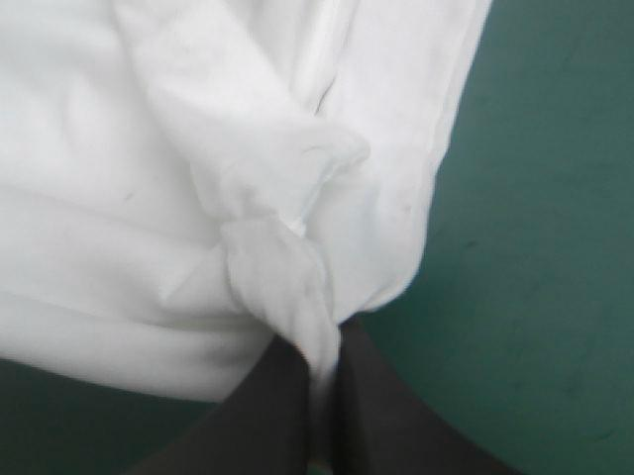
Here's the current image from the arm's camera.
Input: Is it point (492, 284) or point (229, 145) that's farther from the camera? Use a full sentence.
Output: Of point (492, 284) and point (229, 145), the one sitting further away is point (492, 284).
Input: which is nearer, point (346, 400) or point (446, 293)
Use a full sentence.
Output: Between point (346, 400) and point (446, 293), the one that comes first in depth is point (346, 400).
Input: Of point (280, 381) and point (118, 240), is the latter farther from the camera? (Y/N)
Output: Y.
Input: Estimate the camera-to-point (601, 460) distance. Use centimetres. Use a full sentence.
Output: Point (601, 460) lies at roughly 19.6 cm from the camera.
